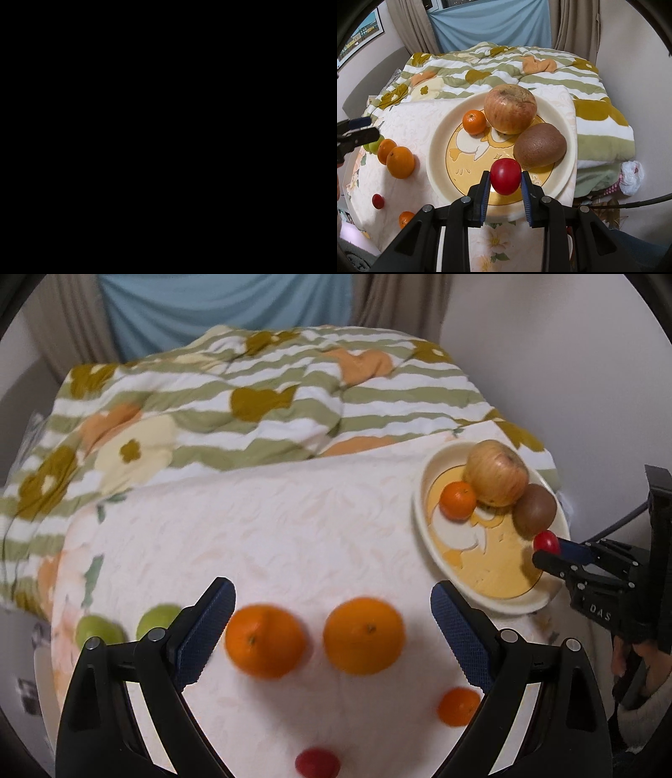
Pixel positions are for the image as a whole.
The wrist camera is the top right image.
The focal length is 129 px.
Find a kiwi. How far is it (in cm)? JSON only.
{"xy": [539, 144], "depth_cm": 13.4}
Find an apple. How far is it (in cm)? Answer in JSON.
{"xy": [510, 109], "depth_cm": 13.9}
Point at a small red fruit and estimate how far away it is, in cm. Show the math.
Pixel: (506, 176)
Endpoints: (490, 176), (521, 176)
Apparent size = 521 - 490 = 31 px
Physical size ≈ 2.8 cm
Depth = focal length · physical size / apparent size = 129 · 2.8 / 31 = 11.7 cm
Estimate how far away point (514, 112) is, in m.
0.14
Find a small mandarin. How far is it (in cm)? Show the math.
Pixel: (474, 122)
Endpoints: (474, 109), (474, 135)
Apparent size = 135 - 109 = 26 px
Physical size ≈ 3.8 cm
Depth = focal length · physical size / apparent size = 129 · 3.8 / 26 = 18.9 cm
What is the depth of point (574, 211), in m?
0.07
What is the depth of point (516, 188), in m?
0.11
